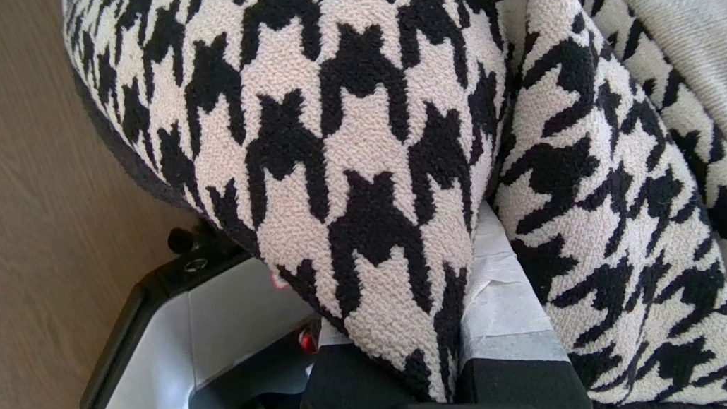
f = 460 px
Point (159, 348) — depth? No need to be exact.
Looks like 38 centimeters.
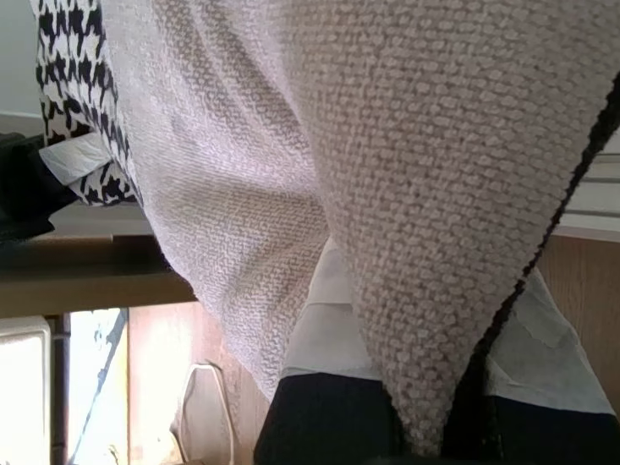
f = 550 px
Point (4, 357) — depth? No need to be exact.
Looks like 269 centimeters.
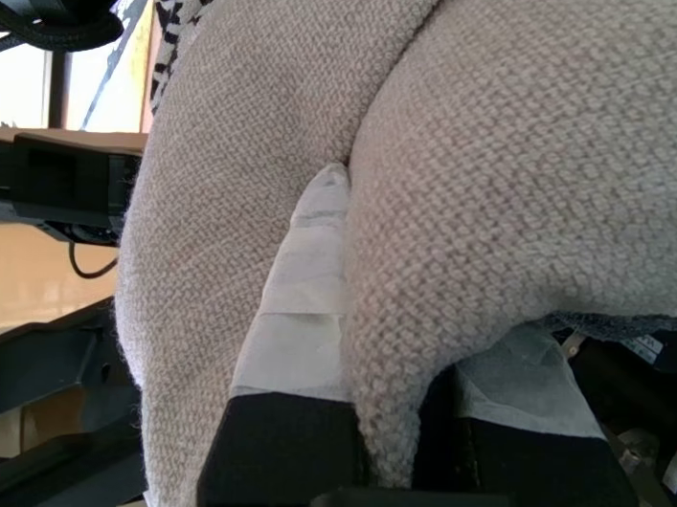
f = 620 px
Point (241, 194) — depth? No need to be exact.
Looks like 14 centimeters.
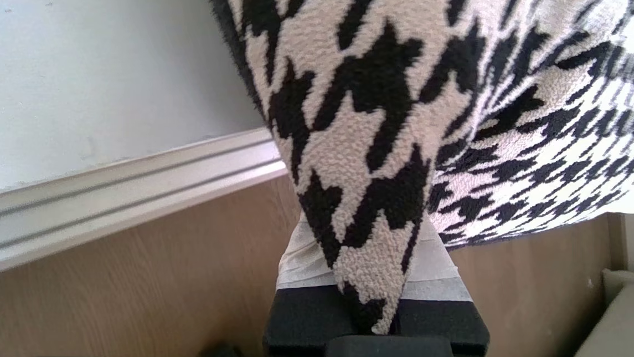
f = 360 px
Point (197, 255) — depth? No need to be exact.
Looks like 68 centimeters.
